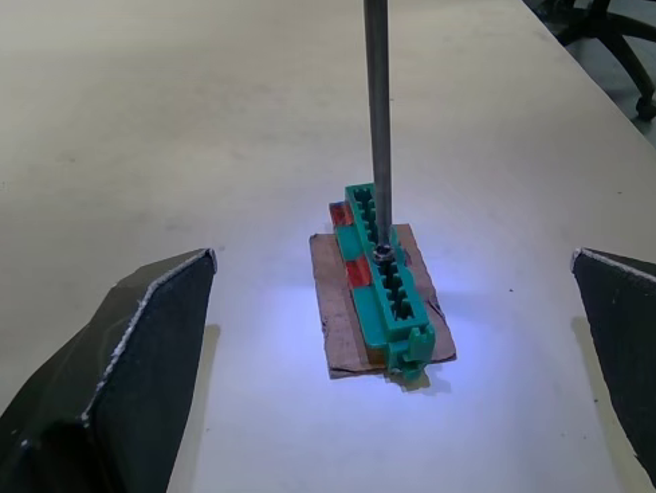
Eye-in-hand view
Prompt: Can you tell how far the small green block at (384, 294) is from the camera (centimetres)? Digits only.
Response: 11.1

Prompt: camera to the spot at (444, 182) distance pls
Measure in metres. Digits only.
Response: 0.156

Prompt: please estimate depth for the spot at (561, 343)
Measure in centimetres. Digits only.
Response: 11.7

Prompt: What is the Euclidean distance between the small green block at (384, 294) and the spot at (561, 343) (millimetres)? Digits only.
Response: 43

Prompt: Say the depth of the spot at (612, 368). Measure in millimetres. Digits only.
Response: 86

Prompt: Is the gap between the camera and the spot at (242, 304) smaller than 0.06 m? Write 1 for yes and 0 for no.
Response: 0

